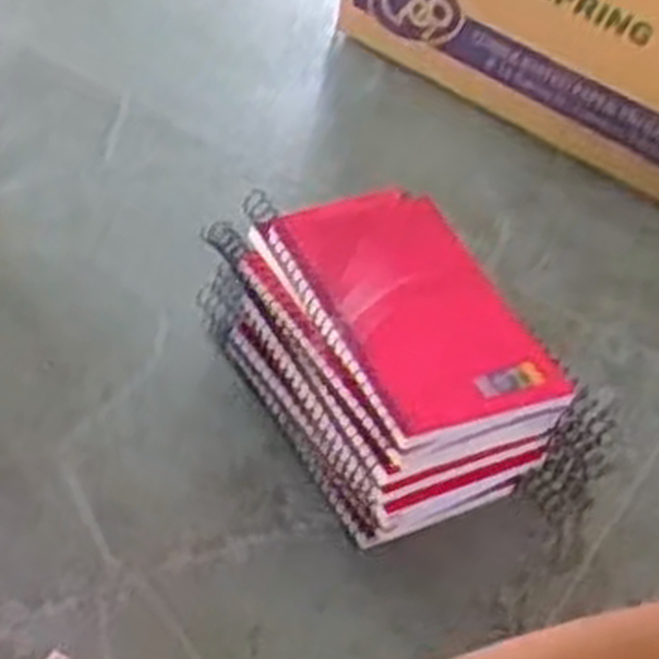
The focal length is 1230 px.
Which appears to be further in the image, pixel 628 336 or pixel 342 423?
pixel 628 336

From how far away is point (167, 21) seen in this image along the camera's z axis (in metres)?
0.82

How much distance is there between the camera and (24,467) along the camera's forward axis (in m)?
0.54

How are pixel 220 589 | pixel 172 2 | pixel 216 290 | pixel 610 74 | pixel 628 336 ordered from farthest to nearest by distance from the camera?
pixel 172 2 > pixel 610 74 > pixel 628 336 > pixel 216 290 > pixel 220 589

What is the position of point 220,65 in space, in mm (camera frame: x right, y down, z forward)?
(-69, -167, 795)

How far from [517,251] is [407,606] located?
0.836 ft

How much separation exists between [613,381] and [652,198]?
155 mm

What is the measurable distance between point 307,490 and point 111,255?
0.19 metres

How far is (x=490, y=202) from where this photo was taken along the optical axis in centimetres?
72.2

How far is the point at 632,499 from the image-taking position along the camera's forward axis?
579 millimetres

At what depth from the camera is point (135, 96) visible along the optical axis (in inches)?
30.23

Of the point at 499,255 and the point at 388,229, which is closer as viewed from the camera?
the point at 388,229

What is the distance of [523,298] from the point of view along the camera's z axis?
665 millimetres

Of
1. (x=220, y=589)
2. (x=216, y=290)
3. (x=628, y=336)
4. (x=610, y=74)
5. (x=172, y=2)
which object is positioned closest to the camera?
(x=220, y=589)

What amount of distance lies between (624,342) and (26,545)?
0.33m

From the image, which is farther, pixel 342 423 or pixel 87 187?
pixel 87 187

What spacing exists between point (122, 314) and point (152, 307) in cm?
1.5

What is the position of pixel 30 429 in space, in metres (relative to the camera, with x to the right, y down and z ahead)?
(-0.137, 0.046, 0.562)

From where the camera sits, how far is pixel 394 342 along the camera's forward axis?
0.50 metres

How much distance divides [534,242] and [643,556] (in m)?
0.22

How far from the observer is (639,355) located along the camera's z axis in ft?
2.15

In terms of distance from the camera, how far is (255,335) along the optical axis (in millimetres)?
576

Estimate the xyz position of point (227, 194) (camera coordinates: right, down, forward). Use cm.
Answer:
(-5.6, -7.4, 69.0)
